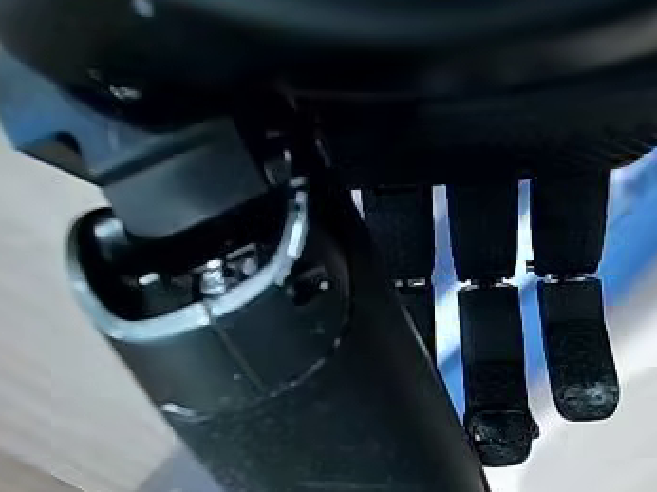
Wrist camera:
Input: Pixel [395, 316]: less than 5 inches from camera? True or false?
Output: True.
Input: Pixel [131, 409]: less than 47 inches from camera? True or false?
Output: True.
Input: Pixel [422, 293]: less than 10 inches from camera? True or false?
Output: True.
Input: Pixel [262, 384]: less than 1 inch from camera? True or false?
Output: False.
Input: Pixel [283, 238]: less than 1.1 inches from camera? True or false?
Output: False.
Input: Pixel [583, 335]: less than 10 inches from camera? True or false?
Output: True.
